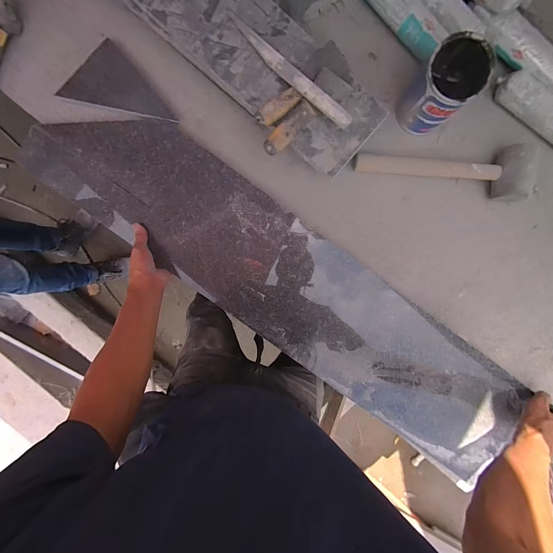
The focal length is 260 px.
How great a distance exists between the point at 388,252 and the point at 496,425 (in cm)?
46.5

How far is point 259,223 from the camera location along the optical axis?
21.31 inches

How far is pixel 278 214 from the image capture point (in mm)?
535

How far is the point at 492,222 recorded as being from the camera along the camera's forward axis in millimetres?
538

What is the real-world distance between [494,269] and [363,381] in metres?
0.375

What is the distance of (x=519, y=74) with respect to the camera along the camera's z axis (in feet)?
1.551

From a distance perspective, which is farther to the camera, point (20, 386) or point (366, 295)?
point (20, 386)

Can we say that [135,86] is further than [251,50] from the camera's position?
Yes

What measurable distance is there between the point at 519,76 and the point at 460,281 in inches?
15.43

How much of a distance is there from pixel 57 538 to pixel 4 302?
76.12 inches

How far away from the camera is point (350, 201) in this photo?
1.789 feet

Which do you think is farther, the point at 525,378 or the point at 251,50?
the point at 525,378

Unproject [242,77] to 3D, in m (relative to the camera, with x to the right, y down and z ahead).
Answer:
(-0.061, -0.351, 0.451)

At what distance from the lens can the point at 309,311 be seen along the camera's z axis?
56.1 centimetres

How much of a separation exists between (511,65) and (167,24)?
63.3cm

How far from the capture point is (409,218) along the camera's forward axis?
21.32 inches

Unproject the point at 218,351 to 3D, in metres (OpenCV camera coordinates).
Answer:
(-0.141, 0.180, 0.616)

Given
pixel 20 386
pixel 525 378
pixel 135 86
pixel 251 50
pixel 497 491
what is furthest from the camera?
pixel 20 386

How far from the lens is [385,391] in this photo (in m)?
0.581

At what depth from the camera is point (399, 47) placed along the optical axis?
1.622 feet

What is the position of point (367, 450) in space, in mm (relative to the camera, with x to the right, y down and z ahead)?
(536, 1025, 1504)

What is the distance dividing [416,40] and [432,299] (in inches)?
20.02

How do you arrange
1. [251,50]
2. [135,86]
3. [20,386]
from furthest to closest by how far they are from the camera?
[20,386] > [135,86] > [251,50]
